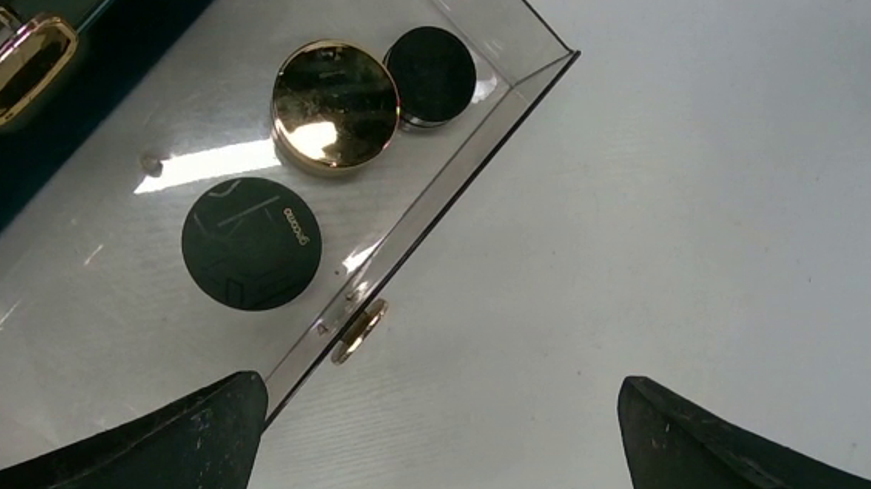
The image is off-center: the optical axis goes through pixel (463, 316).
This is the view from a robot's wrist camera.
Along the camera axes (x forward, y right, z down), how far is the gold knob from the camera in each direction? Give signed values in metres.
(0.278, -0.047, 0.005)
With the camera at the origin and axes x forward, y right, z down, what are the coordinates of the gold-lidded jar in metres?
(0.262, -0.056, -0.092)
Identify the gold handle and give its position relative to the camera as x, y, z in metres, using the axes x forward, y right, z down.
(0.167, -0.124, -0.069)
